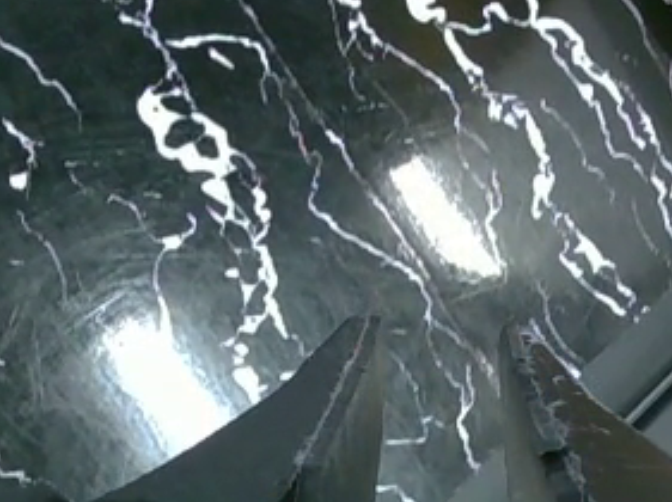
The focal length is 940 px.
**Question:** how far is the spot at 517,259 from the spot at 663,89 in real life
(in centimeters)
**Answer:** 12.9 centimeters

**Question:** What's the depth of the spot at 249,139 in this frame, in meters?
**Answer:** 0.382 meters

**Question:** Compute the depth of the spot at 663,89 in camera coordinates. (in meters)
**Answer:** 0.458 meters

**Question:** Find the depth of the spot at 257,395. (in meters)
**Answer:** 0.367 meters

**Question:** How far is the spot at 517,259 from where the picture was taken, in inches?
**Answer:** 16.3 inches

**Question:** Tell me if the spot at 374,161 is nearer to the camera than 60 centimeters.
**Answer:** yes

